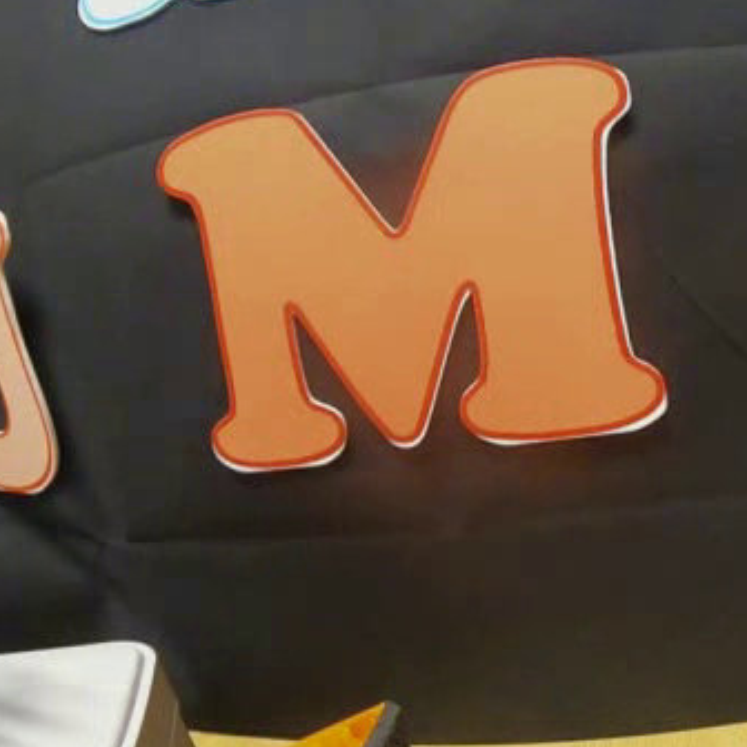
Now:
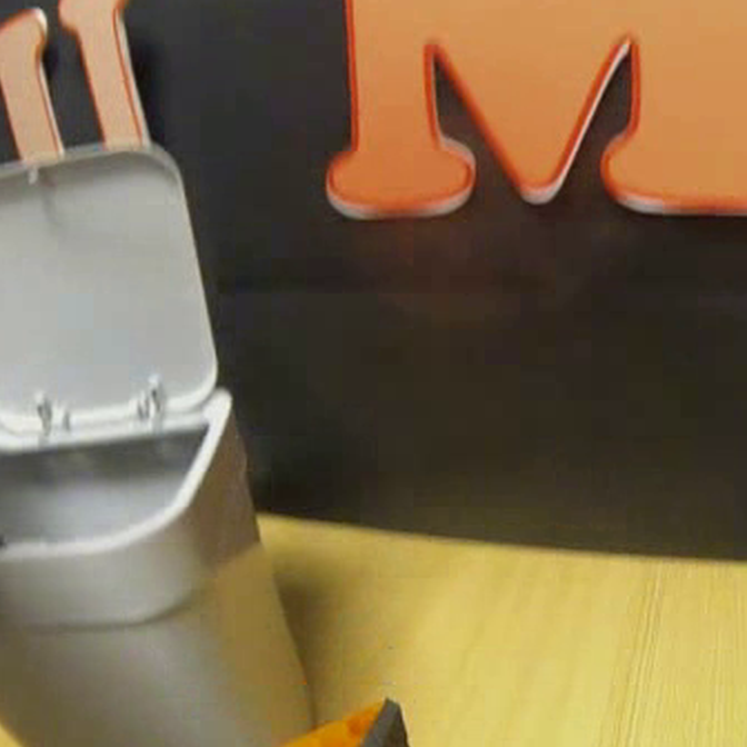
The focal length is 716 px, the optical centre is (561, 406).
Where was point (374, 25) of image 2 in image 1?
[234, 287]
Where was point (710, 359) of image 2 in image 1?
[591, 563]
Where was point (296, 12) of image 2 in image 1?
[165, 259]
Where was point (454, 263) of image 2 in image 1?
[343, 508]
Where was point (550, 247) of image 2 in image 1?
[428, 486]
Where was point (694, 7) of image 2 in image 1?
[524, 244]
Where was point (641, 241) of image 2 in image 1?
[511, 469]
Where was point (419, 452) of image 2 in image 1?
[339, 672]
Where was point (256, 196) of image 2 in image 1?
[150, 448]
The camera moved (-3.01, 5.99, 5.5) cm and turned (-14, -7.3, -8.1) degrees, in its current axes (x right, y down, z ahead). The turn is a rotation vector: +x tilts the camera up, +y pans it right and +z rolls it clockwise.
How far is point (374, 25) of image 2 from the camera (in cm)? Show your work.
Match in image 1: (234, 287)
Lens distortion: too large to triangulate
Estimated depth ~ 48.6 cm
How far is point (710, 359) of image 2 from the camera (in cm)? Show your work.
Match in image 1: (591, 563)
Lens distortion: too large to triangulate
Estimated depth ~ 61.6 cm
